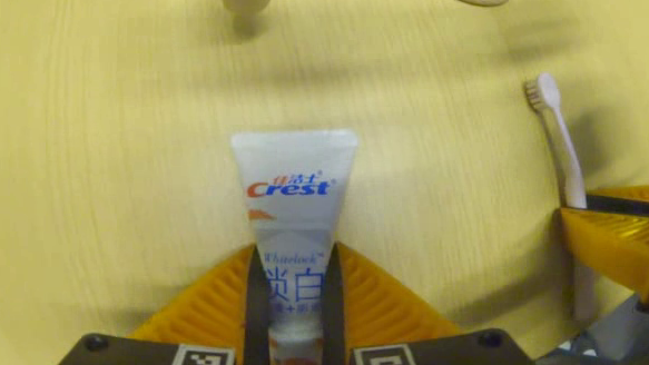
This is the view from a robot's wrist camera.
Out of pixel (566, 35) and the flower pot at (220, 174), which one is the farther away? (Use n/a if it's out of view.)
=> n/a
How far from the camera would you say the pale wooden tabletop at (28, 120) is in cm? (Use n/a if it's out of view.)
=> 14.2 centimeters
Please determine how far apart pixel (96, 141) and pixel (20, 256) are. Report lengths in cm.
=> 9.4 centimeters
